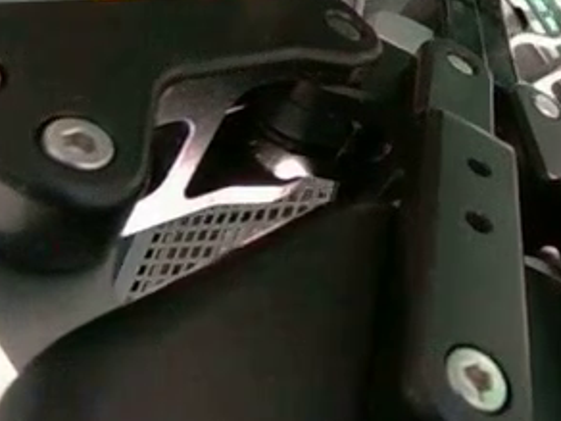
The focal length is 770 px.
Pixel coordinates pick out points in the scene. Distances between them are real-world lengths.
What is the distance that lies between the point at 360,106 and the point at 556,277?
3.9 cm

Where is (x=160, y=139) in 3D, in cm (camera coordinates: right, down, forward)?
(-1.5, -0.9, 10.0)

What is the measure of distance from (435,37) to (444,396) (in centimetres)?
8.6

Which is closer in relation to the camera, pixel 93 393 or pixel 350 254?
pixel 93 393

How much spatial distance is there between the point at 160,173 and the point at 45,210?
2.9 centimetres

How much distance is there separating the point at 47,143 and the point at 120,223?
1.1cm

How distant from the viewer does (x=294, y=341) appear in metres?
0.074

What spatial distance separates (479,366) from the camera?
0.227 ft

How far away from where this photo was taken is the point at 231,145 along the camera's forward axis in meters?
0.116

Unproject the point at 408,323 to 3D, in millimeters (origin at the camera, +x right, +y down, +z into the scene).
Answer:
(12, 11, 71)

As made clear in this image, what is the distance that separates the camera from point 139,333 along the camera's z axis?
0.225 feet

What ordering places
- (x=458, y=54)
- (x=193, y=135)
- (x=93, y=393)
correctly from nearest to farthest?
(x=93, y=393) < (x=193, y=135) < (x=458, y=54)

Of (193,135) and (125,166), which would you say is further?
(193,135)

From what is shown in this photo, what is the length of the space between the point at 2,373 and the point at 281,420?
0.025 m

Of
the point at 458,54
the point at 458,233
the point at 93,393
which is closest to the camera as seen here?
the point at 93,393

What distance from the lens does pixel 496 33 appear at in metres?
0.142

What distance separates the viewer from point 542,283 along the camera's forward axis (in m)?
0.096

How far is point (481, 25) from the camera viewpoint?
142 millimetres

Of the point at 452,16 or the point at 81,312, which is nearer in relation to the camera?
the point at 81,312

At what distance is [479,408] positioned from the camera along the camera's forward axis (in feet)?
0.215

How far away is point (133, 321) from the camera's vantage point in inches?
2.76

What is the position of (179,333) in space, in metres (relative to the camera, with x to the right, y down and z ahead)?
(-0.009, 0.011, 0.070)

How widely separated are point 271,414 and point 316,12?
0.068 metres
